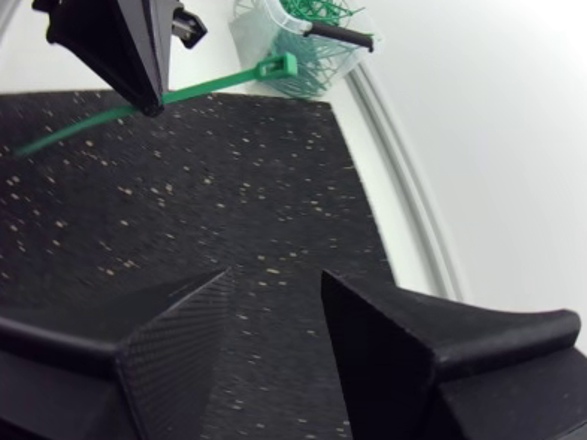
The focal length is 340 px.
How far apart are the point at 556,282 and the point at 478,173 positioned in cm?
21.4

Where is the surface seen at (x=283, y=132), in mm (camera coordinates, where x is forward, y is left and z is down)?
(503, 16, -133)

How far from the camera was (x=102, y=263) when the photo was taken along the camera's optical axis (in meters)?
0.316

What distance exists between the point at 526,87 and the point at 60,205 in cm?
62.5

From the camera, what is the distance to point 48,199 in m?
0.309

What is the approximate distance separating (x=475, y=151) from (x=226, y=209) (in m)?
0.391

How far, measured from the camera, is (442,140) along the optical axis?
53.3 centimetres

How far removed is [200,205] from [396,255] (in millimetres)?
309

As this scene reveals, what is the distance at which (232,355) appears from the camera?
0.342 m

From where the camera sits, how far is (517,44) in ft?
1.216

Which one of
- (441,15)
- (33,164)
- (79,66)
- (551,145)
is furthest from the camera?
(441,15)

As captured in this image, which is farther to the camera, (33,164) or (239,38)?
(239,38)

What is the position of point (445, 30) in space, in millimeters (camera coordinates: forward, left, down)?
(479, -269, -321)

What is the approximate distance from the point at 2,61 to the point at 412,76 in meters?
0.717

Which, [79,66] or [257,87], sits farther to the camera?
[257,87]

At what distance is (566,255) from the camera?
357mm

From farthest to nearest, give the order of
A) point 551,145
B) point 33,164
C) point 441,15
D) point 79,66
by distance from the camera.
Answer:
point 441,15 → point 79,66 → point 551,145 → point 33,164

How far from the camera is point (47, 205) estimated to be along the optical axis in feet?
1.005

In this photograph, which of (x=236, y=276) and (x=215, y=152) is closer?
(x=236, y=276)

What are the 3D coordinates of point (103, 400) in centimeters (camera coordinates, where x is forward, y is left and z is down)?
(3.6, 2.5, 2.5)

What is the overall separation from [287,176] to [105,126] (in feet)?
0.848

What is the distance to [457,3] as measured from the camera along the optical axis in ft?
1.447

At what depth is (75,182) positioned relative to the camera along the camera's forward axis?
33.2 cm
